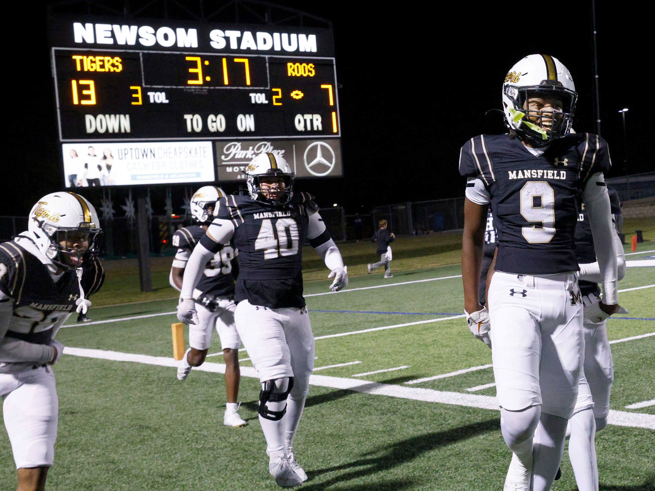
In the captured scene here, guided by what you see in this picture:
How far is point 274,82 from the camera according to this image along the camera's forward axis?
18255mm

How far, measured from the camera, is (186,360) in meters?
6.72

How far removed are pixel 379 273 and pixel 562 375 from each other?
60.3 feet

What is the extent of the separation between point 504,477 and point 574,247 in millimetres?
1614

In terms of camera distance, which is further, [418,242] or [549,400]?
[418,242]

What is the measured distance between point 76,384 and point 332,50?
13360 mm

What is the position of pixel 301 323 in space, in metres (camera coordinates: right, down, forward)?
(-0.16, 0.48, 4.50)

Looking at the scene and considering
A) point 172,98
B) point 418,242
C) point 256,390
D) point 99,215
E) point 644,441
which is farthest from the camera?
point 99,215

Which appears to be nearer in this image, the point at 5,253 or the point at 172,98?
the point at 5,253

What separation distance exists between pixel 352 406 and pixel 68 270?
3.28m

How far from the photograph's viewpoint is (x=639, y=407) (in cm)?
527

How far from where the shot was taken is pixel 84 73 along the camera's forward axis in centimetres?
1650

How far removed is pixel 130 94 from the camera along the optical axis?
17.0 meters

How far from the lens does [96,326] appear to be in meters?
12.9

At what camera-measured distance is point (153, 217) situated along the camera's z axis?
38582mm

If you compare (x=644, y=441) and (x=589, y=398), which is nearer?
(x=589, y=398)

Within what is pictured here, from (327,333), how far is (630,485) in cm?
662

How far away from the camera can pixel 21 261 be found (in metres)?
3.22

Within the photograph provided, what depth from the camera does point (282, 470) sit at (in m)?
4.21

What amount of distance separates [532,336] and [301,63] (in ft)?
54.0

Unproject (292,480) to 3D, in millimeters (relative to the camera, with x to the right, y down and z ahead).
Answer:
(-204, 1369, 4237)

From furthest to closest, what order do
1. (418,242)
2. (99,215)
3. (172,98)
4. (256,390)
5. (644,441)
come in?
(99,215) > (418,242) > (172,98) > (256,390) > (644,441)

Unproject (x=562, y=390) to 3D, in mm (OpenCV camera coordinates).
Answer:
(965, 595, 2998)
